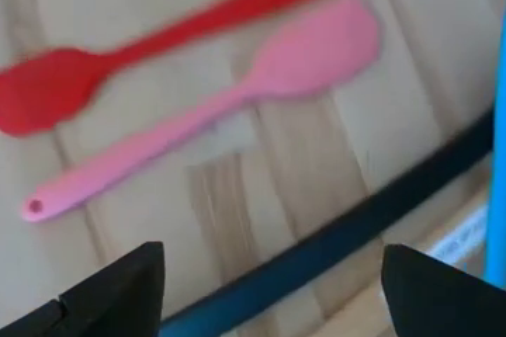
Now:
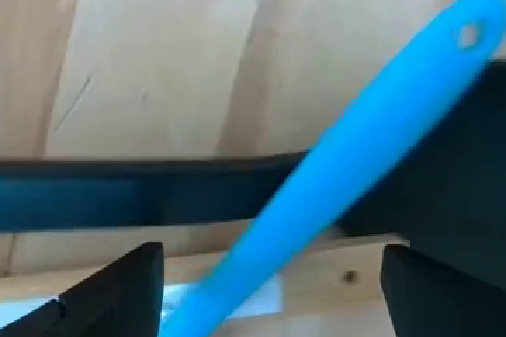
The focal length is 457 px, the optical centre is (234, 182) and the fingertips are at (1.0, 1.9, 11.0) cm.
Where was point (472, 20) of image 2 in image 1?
out of view
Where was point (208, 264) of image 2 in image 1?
[490, 190]
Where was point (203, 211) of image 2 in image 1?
[460, 165]
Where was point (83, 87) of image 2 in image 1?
[368, 156]
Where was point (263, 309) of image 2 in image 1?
out of view
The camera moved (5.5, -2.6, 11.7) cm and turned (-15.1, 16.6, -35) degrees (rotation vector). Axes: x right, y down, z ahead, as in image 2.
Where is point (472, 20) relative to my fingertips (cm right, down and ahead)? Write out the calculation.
Same point in image 1: out of view, so can't triangulate
Estimated depth: about 9.1 cm
Right of the camera = (x - centre x) * depth / focal length = (472 - 234) * 9.1 / 457 = 4.7 cm
Down from the camera = (y - centre y) * depth / focal length = (20 - 182) * 9.1 / 457 = -3.2 cm
Offset = (right, down, depth) - fingertips = (4.7, -3.2, 9.1) - (1.0, 1.9, 11.0) = (3.7, -5.1, -1.9) cm
Would the fingertips close on that exact spot? no
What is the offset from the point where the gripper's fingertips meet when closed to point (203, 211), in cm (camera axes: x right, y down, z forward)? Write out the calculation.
Same point in image 1: (460, 165)
Lens distortion: small
Without the rotation = (460, 165) rotated by (15.1, -16.6, 35) degrees = (326, 141)
Disparity in x = 326 - 203 = 123 px
Pixels from centre = 326 - 234 = 92 px
Depth = (focal length * move right - pixels from centre * move ahead) / disparity = (457 * 5.5 - 92 * 11.7) / 123 = (2513.5 - 1076.4) / 123 = 1437.1 / 123 = 11.7 cm
Right of the camera = (x - centre x) * depth / focal length = (203 - 234) * 11.7 / 457 = -0.8 cm
Down from the camera = (y - centre y) * depth / focal length = (211 - 182) * 11.7 / 457 = 0.7 cm
Offset = (right, down, depth) - fingertips = (-0.8, 0.7, 11.7) - (1.0, 1.9, 11.0) = (-1.8, -1.2, 0.7) cm
Would the fingertips close on that exact spot? maybe
